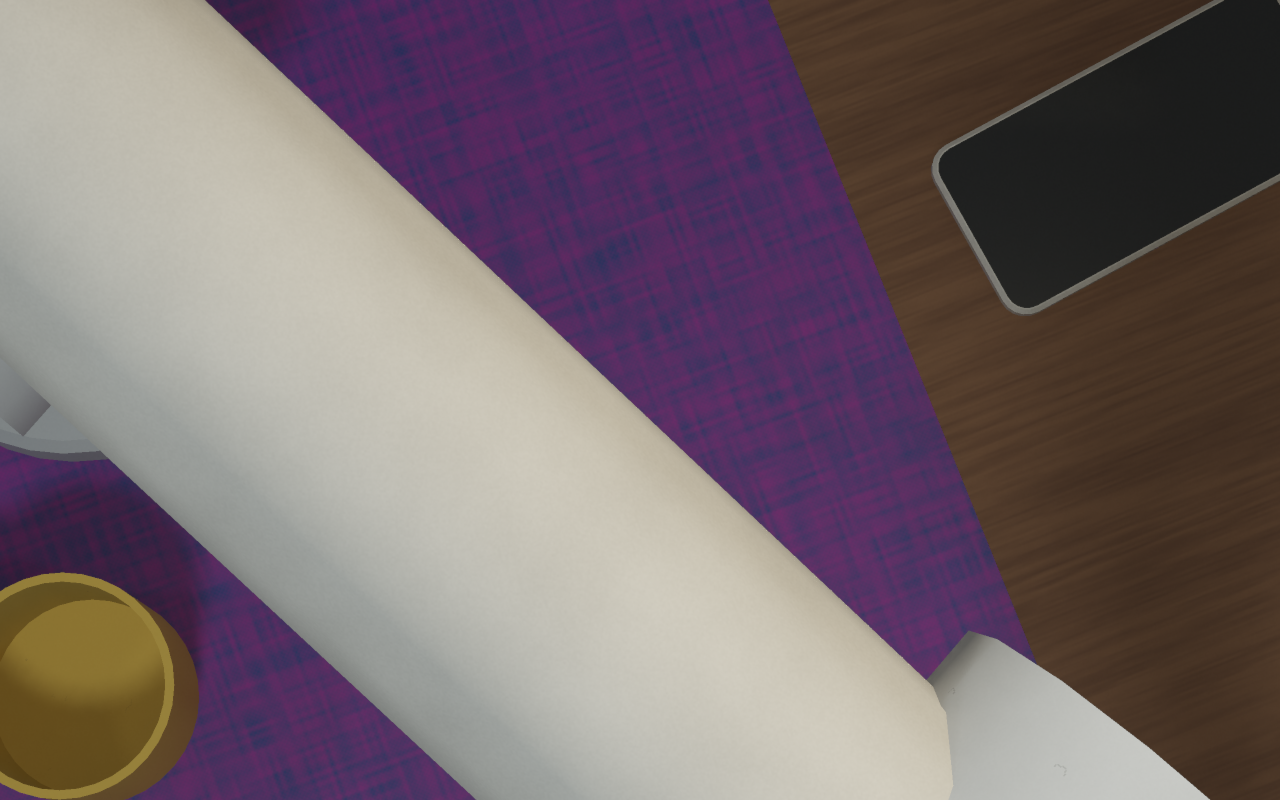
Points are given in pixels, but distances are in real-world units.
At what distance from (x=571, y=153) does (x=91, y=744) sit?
0.887 feet

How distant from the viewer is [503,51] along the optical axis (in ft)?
4.912

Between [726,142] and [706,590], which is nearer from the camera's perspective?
[706,590]

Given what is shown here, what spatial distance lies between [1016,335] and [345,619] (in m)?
0.708

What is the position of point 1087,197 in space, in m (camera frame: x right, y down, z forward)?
(0.160, -0.072, 1.484)

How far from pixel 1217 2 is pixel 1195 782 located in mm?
279

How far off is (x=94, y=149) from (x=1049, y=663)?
742 mm

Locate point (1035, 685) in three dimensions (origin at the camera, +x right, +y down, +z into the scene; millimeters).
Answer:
(78, 56, 817)

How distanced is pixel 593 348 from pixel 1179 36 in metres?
0.238

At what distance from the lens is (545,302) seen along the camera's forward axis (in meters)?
1.487

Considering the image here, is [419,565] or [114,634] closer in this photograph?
[419,565]

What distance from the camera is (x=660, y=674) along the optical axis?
2.622 ft

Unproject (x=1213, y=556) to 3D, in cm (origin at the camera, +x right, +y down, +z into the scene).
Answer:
(20.4, 5.6, 147.8)

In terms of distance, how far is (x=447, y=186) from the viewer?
1491 mm

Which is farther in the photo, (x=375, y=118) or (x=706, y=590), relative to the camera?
(x=375, y=118)

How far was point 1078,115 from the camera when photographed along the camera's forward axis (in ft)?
4.882

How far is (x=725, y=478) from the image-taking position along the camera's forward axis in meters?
1.480

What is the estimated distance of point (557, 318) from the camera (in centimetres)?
148.6

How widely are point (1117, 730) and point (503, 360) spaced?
0.455 ft

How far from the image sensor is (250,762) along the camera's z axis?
1466 mm

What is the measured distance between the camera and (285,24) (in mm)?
1498
